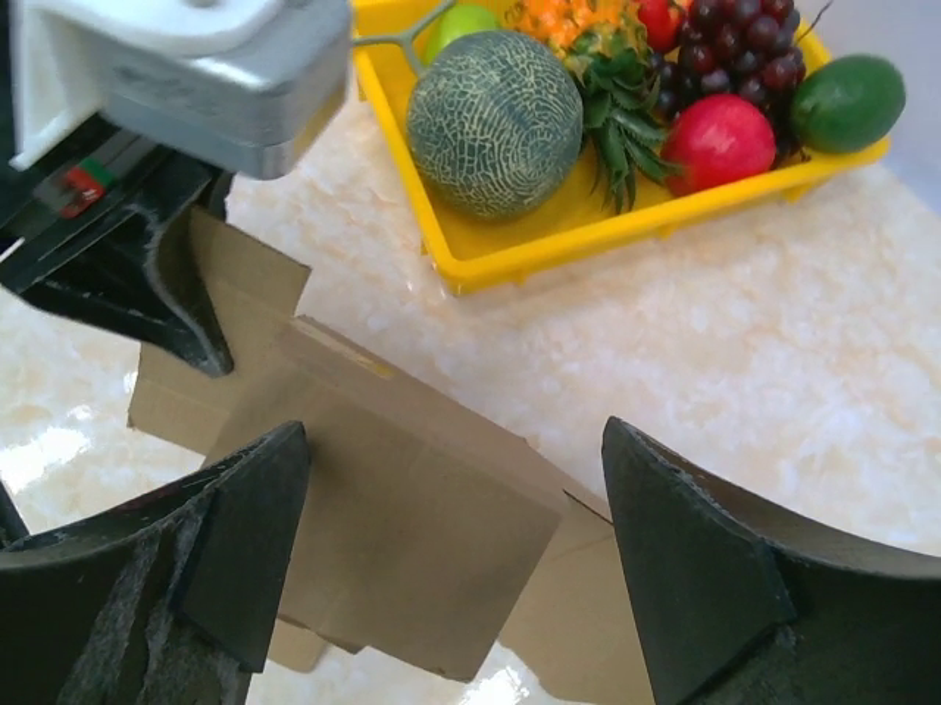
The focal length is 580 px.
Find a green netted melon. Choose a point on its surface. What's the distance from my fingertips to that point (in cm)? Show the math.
Where the fingertips would meet: pixel (455, 435), depth ≈ 14.9 cm
Green netted melon: pixel (494, 109), depth ≈ 33.9 cm
Forward = object depth - fingertip depth = 33.9 - 14.9 = 19.0 cm
Right of the fingertips ≈ 1.8 cm
Down from the fingertips ≈ -16.7 cm
Total distance = √(forward² + right² + down²) = √(19.0² + 1.8² + (-16.7)²) = 25.4 cm
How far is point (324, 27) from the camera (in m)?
0.114
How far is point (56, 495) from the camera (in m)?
0.347
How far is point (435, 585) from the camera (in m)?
0.166
